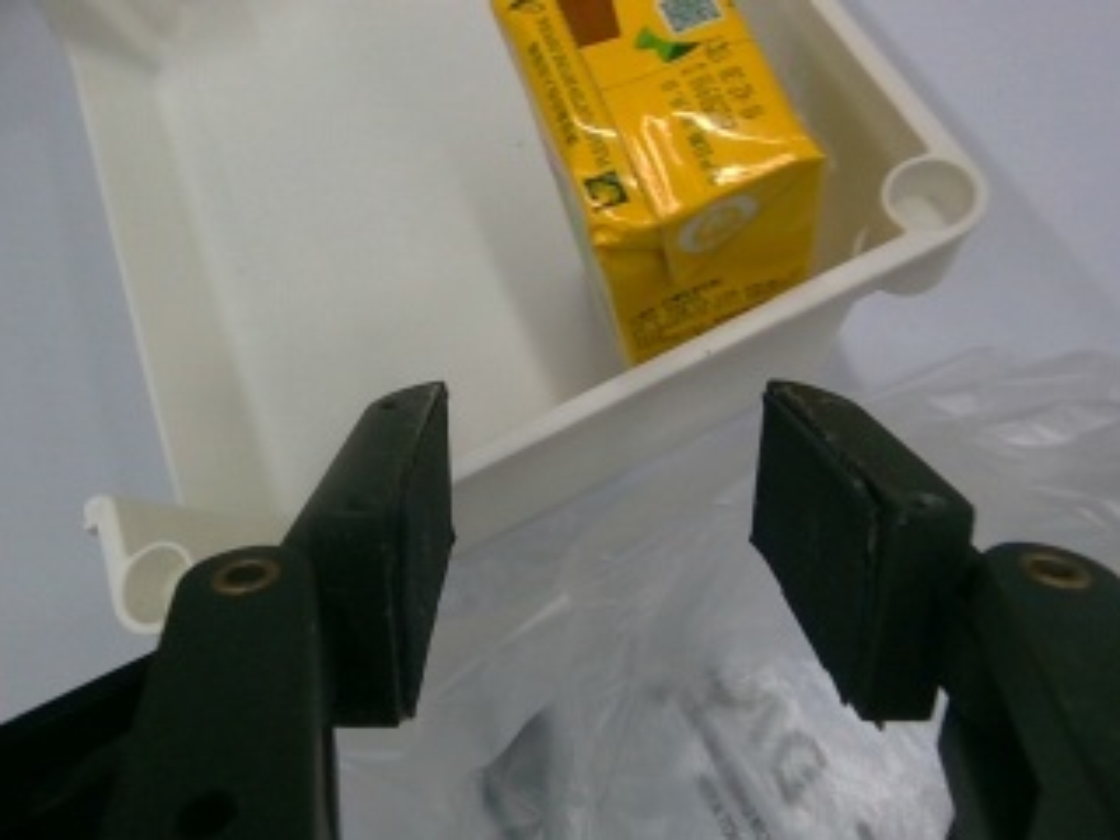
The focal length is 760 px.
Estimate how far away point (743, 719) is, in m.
0.19
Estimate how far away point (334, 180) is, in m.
0.28
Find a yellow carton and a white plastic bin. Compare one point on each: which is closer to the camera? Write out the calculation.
Yellow carton: pixel (691, 159), depth ≈ 12.5 cm
White plastic bin: pixel (348, 253), depth ≈ 26.8 cm
Depths: 12.5 < 26.8
Answer: yellow carton
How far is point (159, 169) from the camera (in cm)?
29.0
